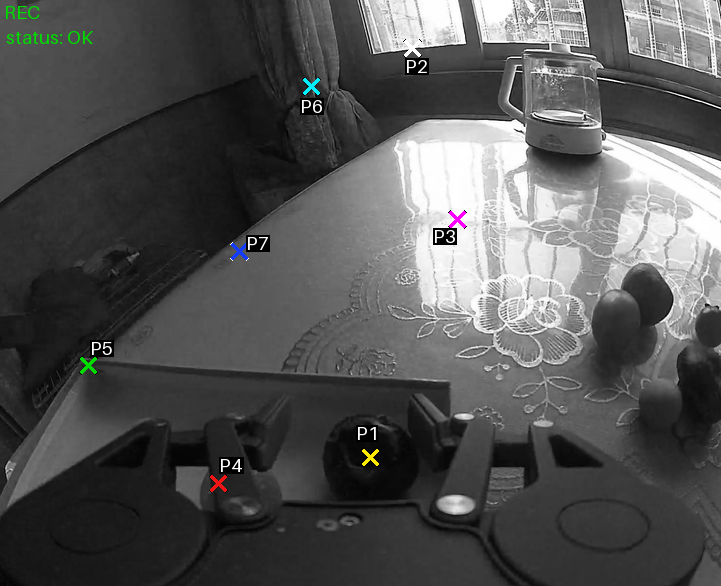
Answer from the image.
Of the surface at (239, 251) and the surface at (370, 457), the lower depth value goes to the surface at (370, 457).
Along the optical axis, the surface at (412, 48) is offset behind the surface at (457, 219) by 71.8 centimetres.
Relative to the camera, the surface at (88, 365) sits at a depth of 24.4 centimetres.
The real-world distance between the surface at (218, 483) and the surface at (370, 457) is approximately 9.6 centimetres.
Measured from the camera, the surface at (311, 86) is 109.5 centimetres away.
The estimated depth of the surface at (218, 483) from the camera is 6.0 centimetres.
